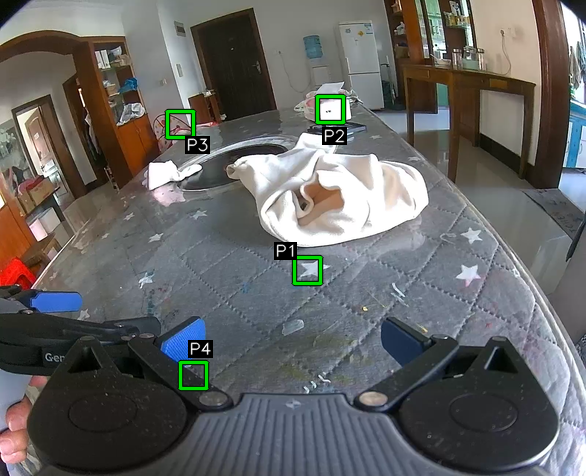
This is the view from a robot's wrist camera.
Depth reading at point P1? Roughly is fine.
About 23 cm.
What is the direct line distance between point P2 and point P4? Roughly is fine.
About 66 cm.
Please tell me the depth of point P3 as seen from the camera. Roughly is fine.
About 322 cm.
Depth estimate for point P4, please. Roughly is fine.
About 6 cm.
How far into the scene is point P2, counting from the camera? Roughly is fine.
About 59 cm.
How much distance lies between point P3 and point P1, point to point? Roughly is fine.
About 381 cm.
